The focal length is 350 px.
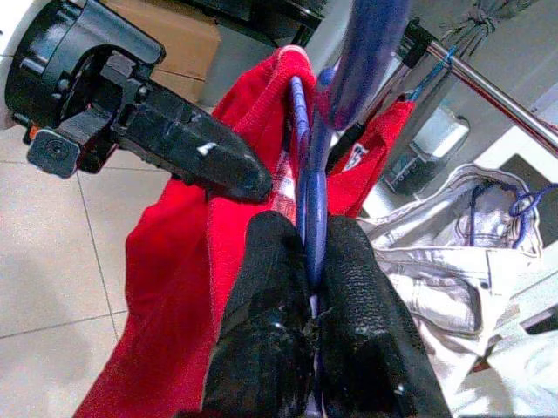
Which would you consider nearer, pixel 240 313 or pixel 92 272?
pixel 240 313

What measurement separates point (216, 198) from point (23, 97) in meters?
0.077

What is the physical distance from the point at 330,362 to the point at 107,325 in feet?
3.298

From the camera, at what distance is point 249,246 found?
0.247ft

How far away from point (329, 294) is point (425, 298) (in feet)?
1.401

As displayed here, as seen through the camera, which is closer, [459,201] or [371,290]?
[371,290]

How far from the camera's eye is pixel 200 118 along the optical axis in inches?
5.56

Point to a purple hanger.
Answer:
(312, 175)

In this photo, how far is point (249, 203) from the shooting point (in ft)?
0.502

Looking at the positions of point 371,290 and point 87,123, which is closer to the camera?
point 371,290

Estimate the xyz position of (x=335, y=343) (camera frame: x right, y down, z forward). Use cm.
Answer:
(1.0, 2.4, 6.1)

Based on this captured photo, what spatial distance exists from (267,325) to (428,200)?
1.955 feet

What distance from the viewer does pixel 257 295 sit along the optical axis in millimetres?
63

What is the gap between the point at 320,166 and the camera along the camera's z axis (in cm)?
7.5

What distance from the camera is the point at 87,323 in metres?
0.894

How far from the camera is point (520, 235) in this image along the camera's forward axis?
449 mm

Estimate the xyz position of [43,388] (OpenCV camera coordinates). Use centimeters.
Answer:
(-51.3, 40.1, 77.5)

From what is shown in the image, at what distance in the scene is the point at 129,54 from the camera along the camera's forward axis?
5.26 inches
